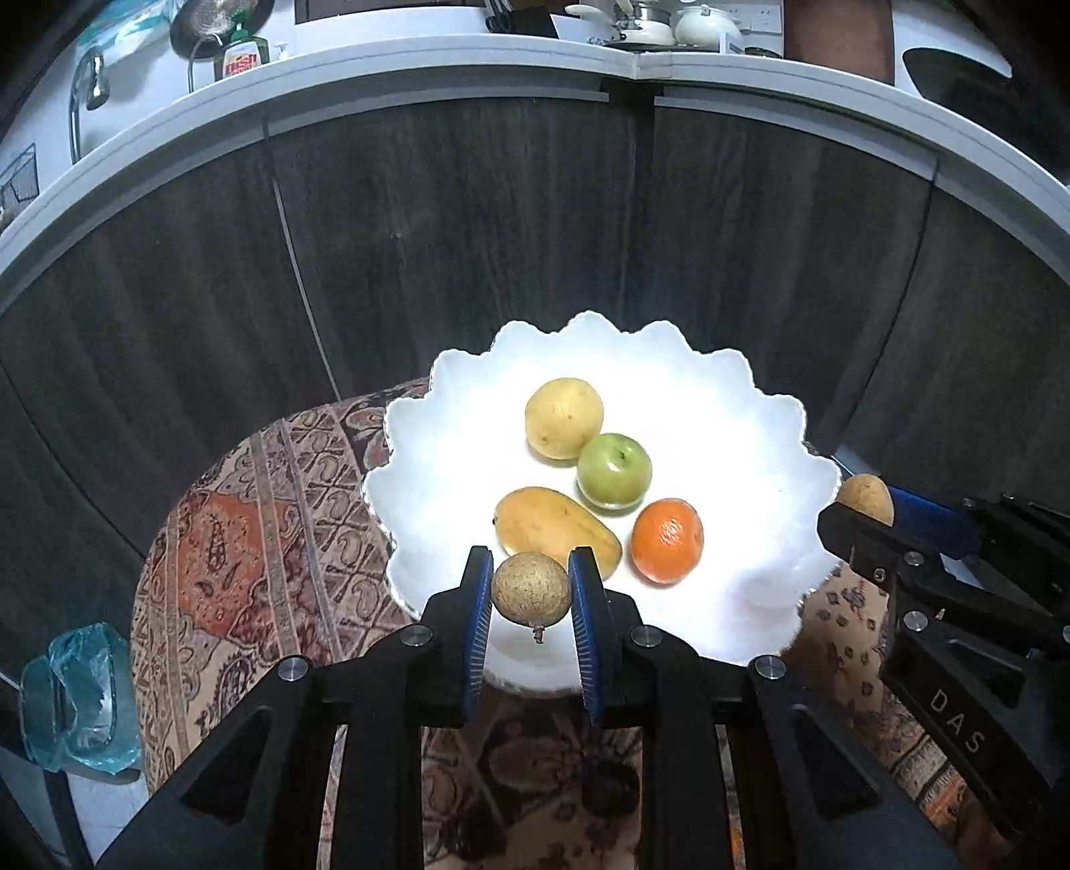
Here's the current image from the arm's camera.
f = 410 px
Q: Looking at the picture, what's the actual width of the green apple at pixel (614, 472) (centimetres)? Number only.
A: 4.7
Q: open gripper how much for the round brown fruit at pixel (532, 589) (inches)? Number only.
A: 0.9
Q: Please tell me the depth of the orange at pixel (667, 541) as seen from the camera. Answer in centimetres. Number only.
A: 20.8
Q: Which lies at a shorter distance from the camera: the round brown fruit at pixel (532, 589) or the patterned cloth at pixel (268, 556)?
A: round brown fruit
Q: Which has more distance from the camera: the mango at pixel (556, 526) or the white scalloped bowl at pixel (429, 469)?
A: white scalloped bowl
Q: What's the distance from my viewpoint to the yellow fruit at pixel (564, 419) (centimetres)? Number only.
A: 26.3
